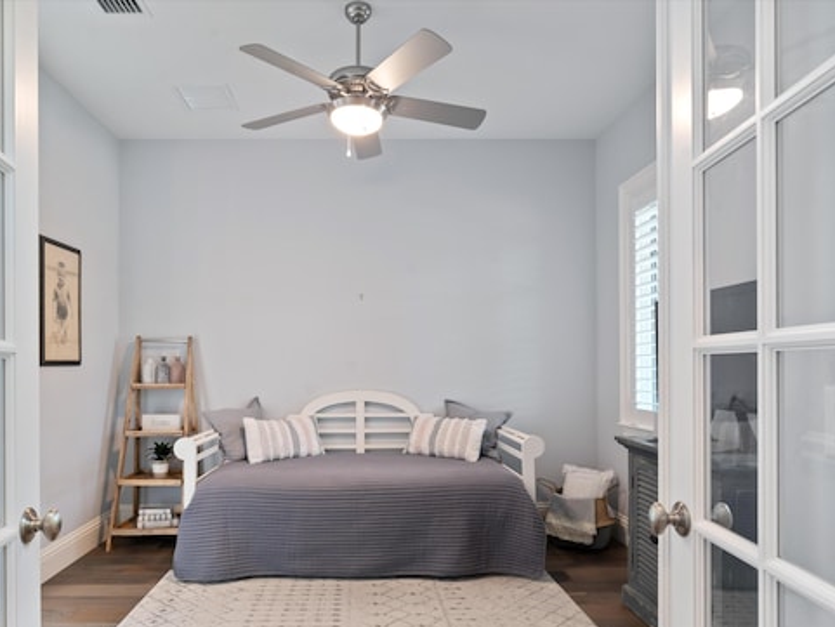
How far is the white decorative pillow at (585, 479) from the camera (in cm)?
386.7
